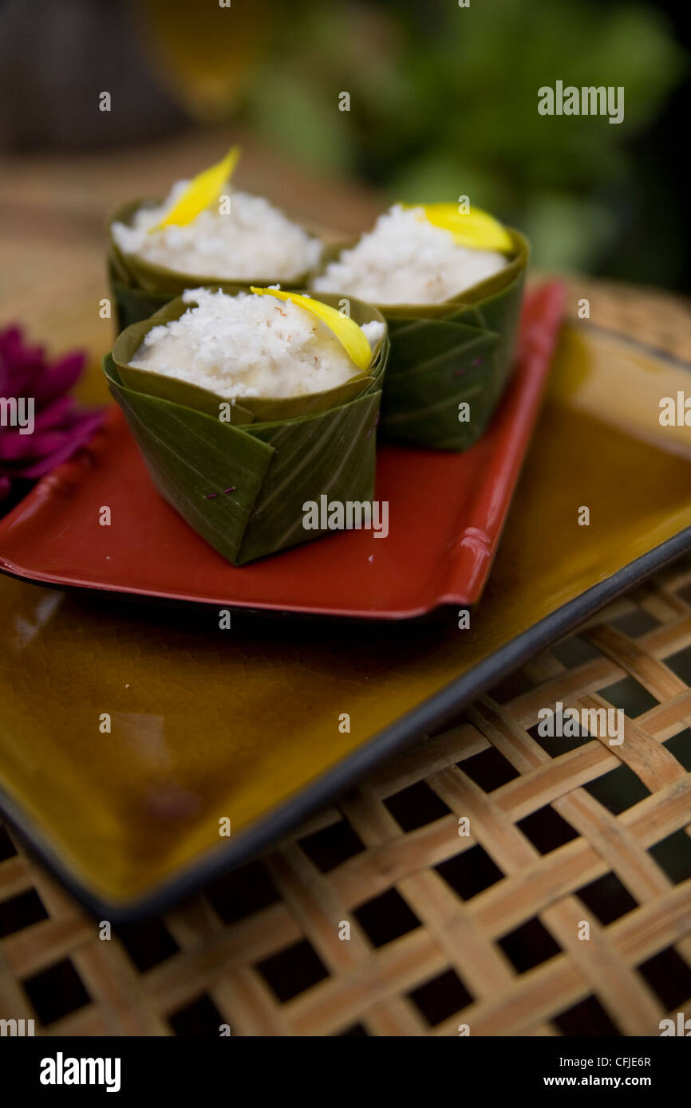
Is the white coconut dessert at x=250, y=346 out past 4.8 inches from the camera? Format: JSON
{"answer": true}
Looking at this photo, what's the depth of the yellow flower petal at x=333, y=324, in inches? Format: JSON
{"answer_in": 11.2}
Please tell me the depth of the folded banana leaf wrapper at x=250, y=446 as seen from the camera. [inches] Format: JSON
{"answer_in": 10.8}
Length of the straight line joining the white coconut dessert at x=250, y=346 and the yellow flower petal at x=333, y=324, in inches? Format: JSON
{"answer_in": 0.7}
